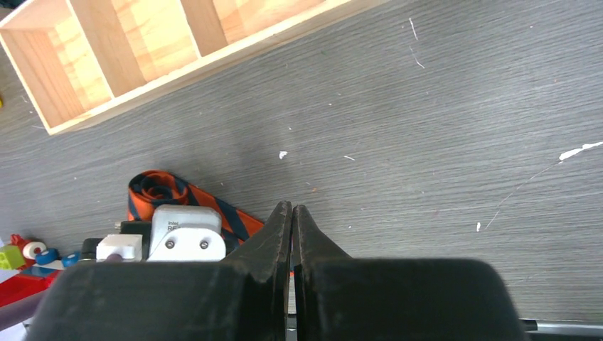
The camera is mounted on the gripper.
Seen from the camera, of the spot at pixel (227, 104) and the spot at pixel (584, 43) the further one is the spot at pixel (227, 104).
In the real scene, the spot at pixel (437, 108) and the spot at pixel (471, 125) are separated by 28 mm, point to point.
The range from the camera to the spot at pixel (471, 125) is 237 mm.
